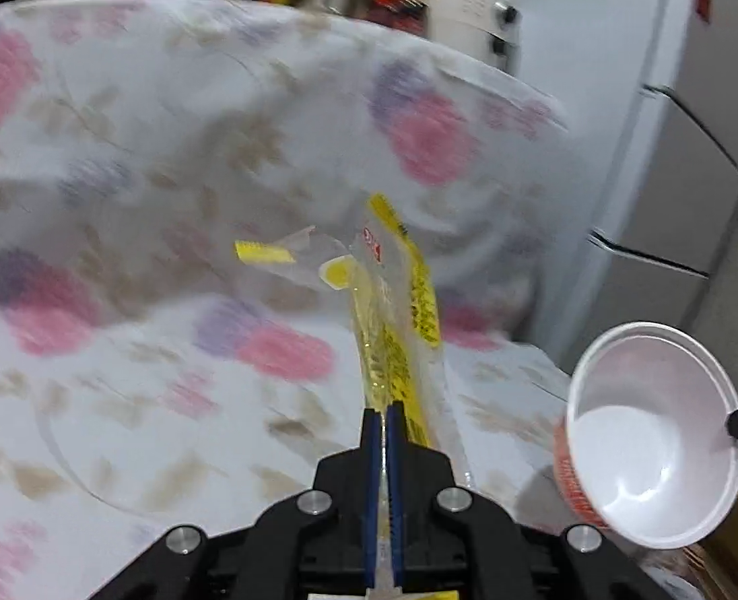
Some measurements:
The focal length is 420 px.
I'm trying to tell which is farther from the camera, the spot at (x=345, y=576) or the floral-covered chair seen at (x=126, y=217).

floral-covered chair seen at (x=126, y=217)

What's the spatial distance between the spot at (x=254, y=91) and the spot at (x=479, y=459) in metres? Digits only.

0.391

So which is further, the spot at (x=254, y=91) or the tilted white bowl seen at (x=654, y=440)?

spot at (x=254, y=91)

how far behind the spot at (x=212, y=421), depth-wise, is the spot at (x=165, y=365) in metres? Digits only.

0.047

I want to know how far the spot at (x=479, y=459) is from the camera. Report lengths in metres. Digits only.

0.329

If I'm looking through this camera, how far away is the spot at (x=305, y=430) in metres? Digits only.

0.315

Estimate, in the real 3D scene, the distance from the floral-covered chair seen at (x=126, y=217) to the tilted white bowl seen at (x=654, y=440). Report lengths in metres. Digits only.

0.470

